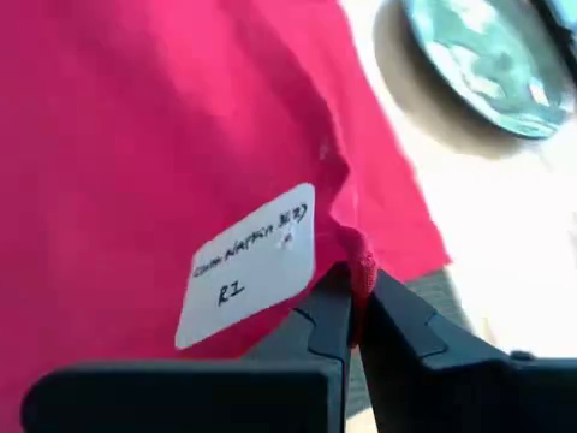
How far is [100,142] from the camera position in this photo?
214 millimetres

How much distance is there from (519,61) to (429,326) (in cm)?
42.9

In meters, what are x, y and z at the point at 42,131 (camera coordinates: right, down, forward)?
(-0.122, -0.042, 0.206)

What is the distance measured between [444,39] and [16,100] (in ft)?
1.087

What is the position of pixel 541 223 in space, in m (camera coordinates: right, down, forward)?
(0.227, 0.006, 0.329)

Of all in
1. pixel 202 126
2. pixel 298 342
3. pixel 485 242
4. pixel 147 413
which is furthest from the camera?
pixel 485 242

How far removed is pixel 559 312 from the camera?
30.0 cm

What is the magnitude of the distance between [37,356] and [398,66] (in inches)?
12.40

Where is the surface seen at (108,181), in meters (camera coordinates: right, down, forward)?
(-0.091, -0.018, 0.209)

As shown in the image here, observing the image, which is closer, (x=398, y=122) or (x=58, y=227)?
(x=58, y=227)

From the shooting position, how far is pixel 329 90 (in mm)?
285

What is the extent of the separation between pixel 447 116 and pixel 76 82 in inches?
10.86

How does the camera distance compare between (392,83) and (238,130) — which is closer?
(238,130)

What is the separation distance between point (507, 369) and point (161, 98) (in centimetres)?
23.3

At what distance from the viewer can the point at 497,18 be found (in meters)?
0.397

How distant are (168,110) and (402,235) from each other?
16.8 centimetres

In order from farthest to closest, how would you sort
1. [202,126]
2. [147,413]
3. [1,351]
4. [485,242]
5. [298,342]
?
[485,242]
[202,126]
[1,351]
[298,342]
[147,413]

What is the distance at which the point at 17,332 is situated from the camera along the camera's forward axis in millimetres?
174

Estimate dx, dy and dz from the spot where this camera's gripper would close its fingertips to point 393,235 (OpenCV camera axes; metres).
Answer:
(0.051, -0.006, 0.156)

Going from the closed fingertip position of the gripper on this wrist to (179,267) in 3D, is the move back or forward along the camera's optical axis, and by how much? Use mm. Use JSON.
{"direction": "forward", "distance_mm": 95}

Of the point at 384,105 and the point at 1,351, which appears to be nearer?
the point at 1,351

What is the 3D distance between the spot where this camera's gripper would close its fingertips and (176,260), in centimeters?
12.3

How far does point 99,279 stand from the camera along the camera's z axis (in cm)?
19.0

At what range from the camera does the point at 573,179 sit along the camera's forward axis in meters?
0.372

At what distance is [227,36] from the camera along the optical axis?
263 millimetres

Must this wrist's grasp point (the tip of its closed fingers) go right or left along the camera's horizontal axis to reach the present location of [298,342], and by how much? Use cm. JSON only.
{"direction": "left", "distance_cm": 1.9}

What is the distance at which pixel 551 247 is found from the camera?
323 millimetres
